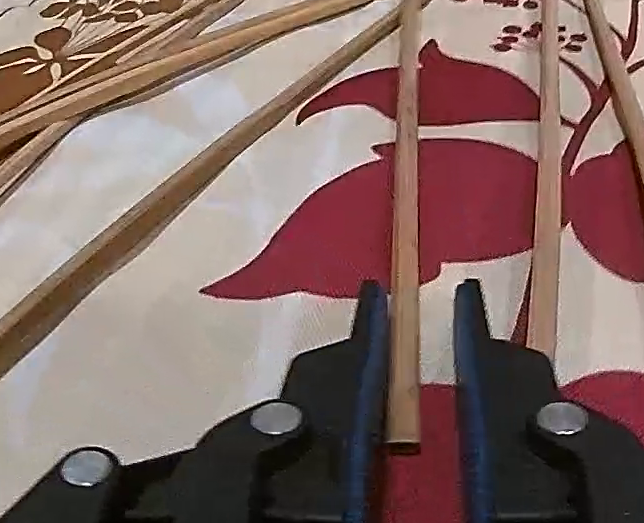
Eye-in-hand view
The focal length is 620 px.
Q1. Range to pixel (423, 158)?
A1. approx. 172 millimetres

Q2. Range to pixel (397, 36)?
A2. approx. 230 millimetres

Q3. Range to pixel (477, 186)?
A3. approx. 161 millimetres

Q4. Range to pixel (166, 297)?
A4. approx. 155 millimetres

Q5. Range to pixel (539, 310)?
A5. approx. 123 millimetres

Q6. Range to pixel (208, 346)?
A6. approx. 142 millimetres

